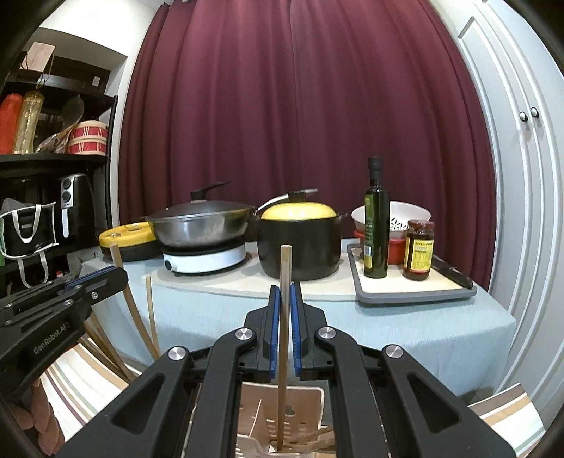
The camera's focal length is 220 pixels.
> Camera-to-blue-clothed desk seen at (440, 327) range?
29.7 centimetres.
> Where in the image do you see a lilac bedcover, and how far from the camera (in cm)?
Not in view.
> How far into the scene is the surface at (424, 321), counting from the camera?
32.2 centimetres.
